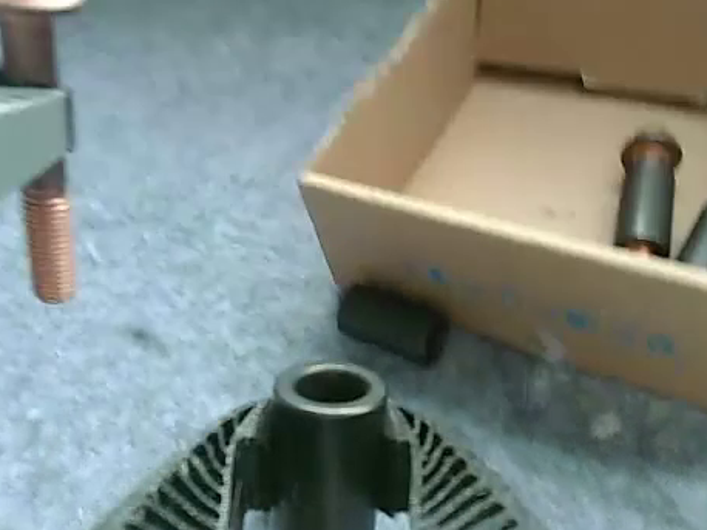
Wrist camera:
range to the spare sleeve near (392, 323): 22.5 cm.
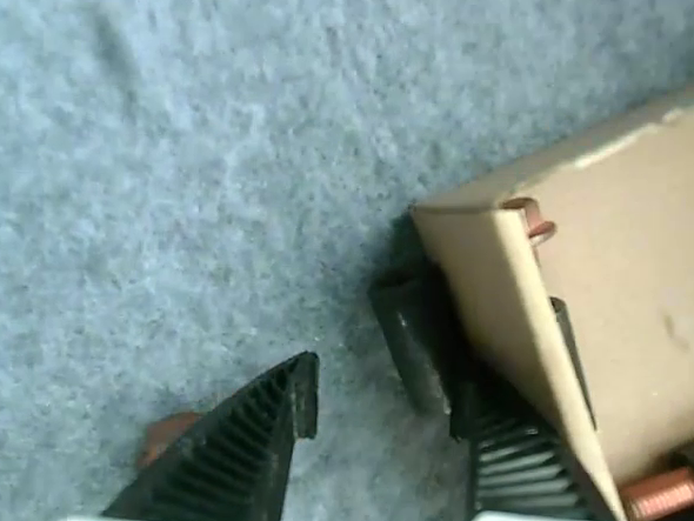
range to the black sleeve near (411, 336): 12.3 cm.
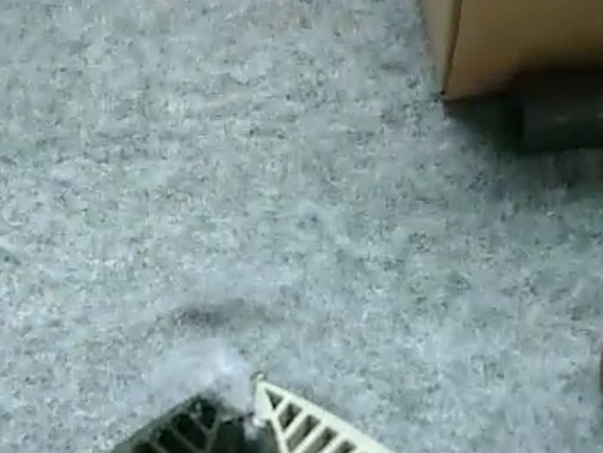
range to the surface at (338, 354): 16.7 cm.
